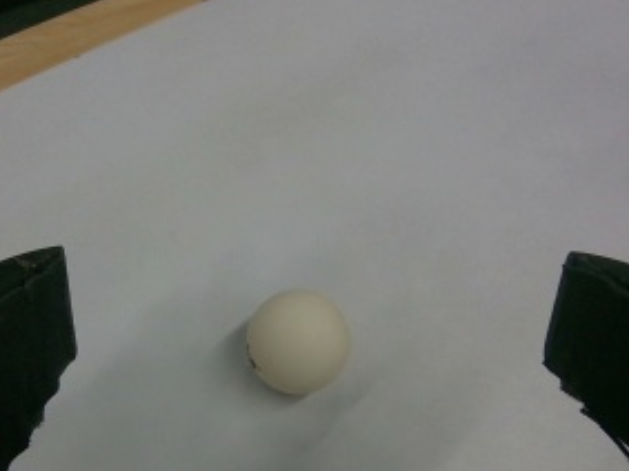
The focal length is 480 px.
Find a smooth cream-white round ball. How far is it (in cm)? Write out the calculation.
Pixel: (298, 334)
Edges: (275, 296), (321, 387)
Size in the image = sqrt((321 - 275)**2 + (387 - 296)**2) = 102 px
Physical size ~ 3.8 cm
Distance from the camera = focal length * physical size / size in the image = 480 * 3.8 / 102 = 17.9 cm
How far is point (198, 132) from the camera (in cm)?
29.1
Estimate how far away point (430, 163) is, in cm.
27.6
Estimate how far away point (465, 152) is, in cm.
28.1
